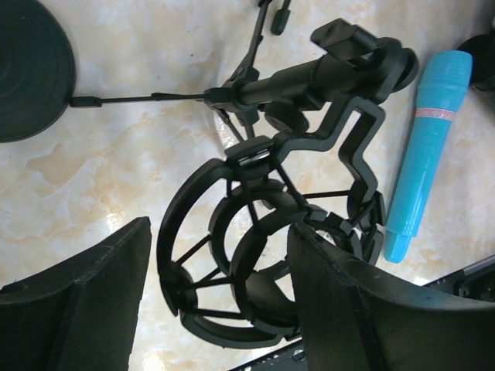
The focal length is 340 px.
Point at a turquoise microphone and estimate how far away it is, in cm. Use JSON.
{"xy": [448, 71], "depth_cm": 34.0}
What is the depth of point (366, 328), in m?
0.070
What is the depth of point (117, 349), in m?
0.103
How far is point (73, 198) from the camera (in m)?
0.269
